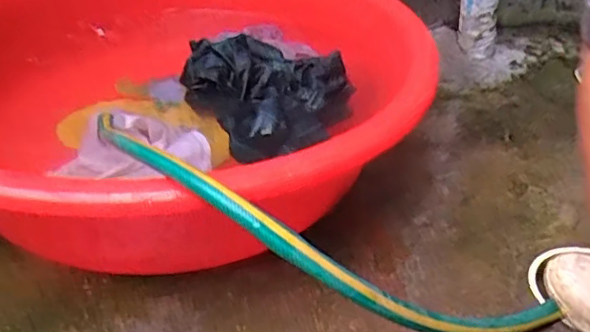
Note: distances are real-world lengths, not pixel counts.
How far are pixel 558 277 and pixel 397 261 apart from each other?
0.162m

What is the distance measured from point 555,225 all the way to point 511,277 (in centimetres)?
11.6

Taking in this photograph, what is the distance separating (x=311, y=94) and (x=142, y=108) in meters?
0.198

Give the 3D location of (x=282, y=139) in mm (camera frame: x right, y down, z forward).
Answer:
(-13, -27, 603)

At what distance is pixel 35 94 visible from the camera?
947 millimetres

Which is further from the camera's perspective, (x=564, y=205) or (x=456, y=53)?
(x=456, y=53)

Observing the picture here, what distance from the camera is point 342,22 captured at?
0.880m

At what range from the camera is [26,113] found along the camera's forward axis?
0.975 m

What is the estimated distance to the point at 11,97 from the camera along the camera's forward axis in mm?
944

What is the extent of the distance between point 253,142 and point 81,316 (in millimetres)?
240

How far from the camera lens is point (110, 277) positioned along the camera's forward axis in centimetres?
59.8

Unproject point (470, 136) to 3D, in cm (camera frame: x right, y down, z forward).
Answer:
(26.3, -4.4, 87.4)

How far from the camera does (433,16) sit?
1123 mm

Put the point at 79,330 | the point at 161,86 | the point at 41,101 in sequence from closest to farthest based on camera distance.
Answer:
the point at 79,330 < the point at 161,86 < the point at 41,101

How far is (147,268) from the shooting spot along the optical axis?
58.2cm

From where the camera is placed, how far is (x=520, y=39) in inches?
43.78

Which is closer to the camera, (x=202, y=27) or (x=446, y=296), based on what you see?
(x=446, y=296)

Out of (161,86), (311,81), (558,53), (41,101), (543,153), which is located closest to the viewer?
(311,81)

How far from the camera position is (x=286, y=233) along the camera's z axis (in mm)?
412

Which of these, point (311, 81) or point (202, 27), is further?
point (202, 27)

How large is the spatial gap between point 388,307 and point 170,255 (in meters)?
0.230

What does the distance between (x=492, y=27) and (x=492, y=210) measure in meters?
0.436

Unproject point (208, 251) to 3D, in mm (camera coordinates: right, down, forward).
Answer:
(-87, 85, 581)
